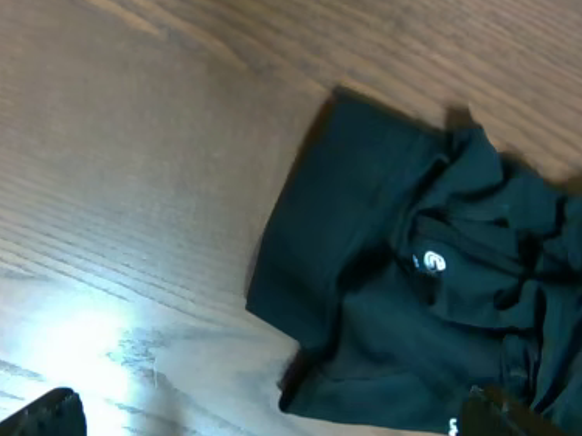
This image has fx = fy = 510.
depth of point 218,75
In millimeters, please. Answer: Approximately 352 mm
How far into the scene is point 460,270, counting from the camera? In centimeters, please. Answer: Approximately 37.0 cm
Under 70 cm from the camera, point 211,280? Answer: Yes
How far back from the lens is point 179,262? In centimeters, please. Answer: Approximately 35.6 cm
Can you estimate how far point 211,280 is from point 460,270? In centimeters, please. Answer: Approximately 18.1 cm
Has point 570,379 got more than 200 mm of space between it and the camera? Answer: Yes
